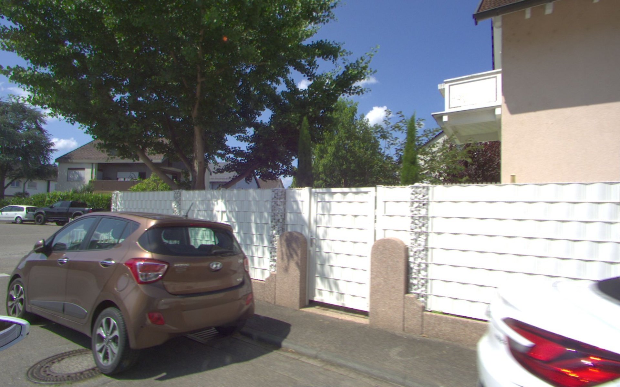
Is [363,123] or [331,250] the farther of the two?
[363,123]

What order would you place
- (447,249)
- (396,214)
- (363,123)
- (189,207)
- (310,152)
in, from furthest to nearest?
1. (189,207)
2. (363,123)
3. (310,152)
4. (396,214)
5. (447,249)

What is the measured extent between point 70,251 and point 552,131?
7.65m

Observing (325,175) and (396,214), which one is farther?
(325,175)

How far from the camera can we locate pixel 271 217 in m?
5.73

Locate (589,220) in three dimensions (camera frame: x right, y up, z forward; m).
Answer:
(3.01, -0.22, 3.41)

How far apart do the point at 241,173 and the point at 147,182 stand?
25168 mm

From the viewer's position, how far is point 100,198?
1181 inches

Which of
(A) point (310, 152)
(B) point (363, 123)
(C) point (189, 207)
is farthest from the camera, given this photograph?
(C) point (189, 207)

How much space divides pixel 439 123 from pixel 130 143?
836 centimetres

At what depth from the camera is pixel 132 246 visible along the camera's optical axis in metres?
3.13

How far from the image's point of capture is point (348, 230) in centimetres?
503

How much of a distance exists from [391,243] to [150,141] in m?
7.41

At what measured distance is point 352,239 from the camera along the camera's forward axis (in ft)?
16.3

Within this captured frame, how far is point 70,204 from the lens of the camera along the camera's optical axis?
1033 inches

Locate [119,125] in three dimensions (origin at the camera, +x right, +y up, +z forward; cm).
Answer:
(-460, 172, 766)

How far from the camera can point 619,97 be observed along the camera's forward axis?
5228mm

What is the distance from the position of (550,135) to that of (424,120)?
7.14ft

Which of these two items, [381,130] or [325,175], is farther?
[325,175]

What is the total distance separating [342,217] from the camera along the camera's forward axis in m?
5.11

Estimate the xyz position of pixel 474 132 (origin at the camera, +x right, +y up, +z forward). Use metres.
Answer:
(5.44, 2.13, 10.51)

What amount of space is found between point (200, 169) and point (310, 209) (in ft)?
14.4

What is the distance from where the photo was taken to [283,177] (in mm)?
10805
